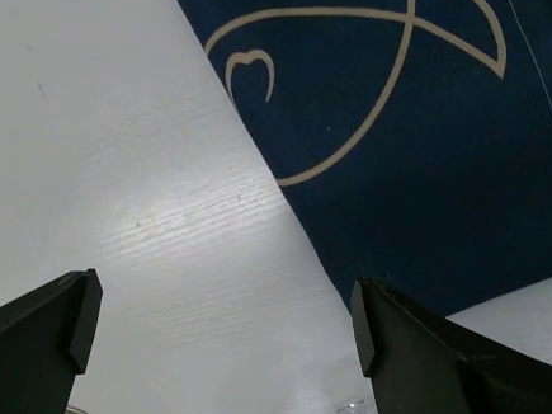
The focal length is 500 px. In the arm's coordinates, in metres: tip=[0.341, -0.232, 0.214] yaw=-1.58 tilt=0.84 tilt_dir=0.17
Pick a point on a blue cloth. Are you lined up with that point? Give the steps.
Blue cloth: pixel (413, 108)
Where the gripper would land if lowered vertically: (291, 240)
Gap right in the picture ≈ 0.076 m
Gap up in the picture ≈ 0.085 m
Picture right, in the arm's axes = (cos(yaw), sin(yaw)) = (cos(-1.58), sin(-1.58)) = (-0.009, -1.000)
Picture up, in the arm's axes = (-sin(yaw), cos(yaw)) = (1.000, -0.009)
Move = gap right * picture right + gap up * picture up = 0.076 * (-0.009, -1.000) + 0.085 * (1.000, -0.009) = (0.084, -0.077) m
Goal = tip + move = (0.341, -0.232) + (0.084, -0.077) = (0.425, -0.309) m
Distance to move = sqrt(0.084^2 + (-0.077)^2) = 0.114 m
Lined up (within 0.02 m)? 0.114 >= 0.02, so no
